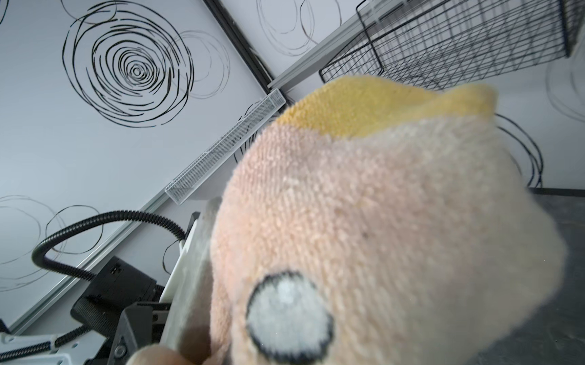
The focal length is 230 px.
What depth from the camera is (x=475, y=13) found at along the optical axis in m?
0.353

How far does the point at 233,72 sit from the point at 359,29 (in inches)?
17.46

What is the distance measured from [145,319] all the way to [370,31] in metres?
0.528

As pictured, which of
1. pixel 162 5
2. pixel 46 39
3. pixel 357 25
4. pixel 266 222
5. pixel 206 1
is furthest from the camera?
pixel 206 1

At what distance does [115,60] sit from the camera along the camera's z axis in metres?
0.571

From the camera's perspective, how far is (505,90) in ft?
1.346

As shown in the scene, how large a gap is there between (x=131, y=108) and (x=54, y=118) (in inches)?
6.64

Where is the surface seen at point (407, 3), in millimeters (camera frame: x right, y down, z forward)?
(187, -273, 380)

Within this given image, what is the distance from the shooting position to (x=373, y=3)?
1.313 feet

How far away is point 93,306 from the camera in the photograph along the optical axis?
0.751 feet

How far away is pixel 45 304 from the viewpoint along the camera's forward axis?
51.0 centimetres

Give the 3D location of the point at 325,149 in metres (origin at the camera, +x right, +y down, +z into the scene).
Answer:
(0.009, -0.009, 0.064)

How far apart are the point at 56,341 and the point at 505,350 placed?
58.2 cm

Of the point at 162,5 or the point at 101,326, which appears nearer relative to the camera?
the point at 101,326

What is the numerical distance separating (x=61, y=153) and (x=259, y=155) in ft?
2.396

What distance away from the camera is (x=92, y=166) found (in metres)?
0.556

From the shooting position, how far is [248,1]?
630mm

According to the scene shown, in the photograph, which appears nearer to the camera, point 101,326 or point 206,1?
point 101,326

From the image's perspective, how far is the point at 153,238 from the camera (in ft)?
2.100

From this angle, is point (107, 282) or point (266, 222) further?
point (107, 282)

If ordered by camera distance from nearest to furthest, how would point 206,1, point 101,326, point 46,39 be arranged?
point 101,326 → point 46,39 → point 206,1

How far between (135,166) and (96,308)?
0.473 metres

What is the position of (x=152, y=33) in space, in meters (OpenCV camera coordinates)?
(-0.404, -0.399, 0.612)
